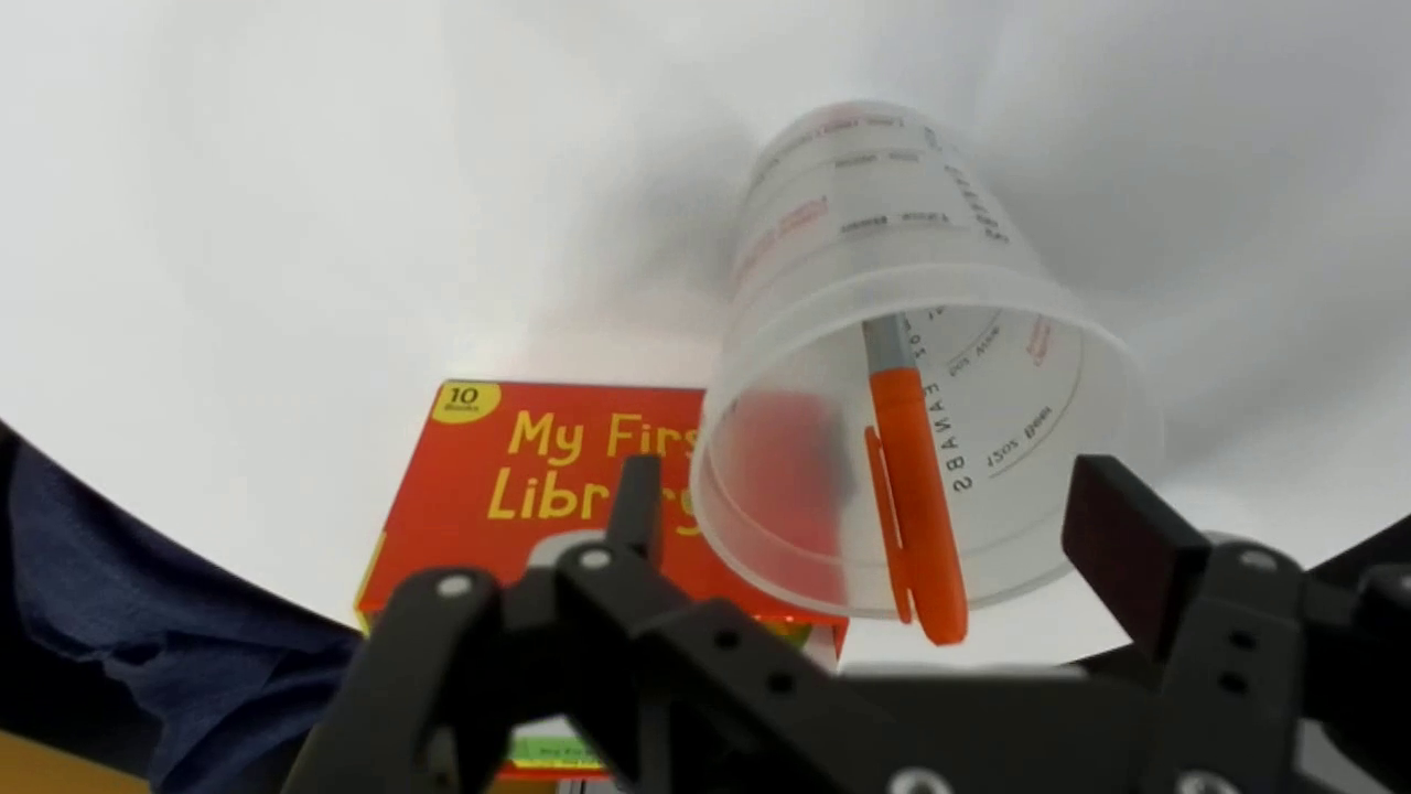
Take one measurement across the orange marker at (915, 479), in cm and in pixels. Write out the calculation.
Actual size ≈ 1.6 cm
Edges: (875, 488), (939, 475)
Size in pixels = sqrt((939 - 875)^2 + (488 - 475)^2) = 65 px
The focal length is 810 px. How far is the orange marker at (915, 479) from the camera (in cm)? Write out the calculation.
Distance from the camera = focal length * actual size / size in pixels = 810 * 1.6 / 65 = 19.9 cm
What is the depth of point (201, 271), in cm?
26.3
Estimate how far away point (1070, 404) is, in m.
0.186
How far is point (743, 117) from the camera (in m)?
0.229
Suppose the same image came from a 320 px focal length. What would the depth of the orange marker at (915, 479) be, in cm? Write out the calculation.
Distance from the camera = focal length * actual size / size in pixels = 320 * 1.6 / 65 = 7.9 cm
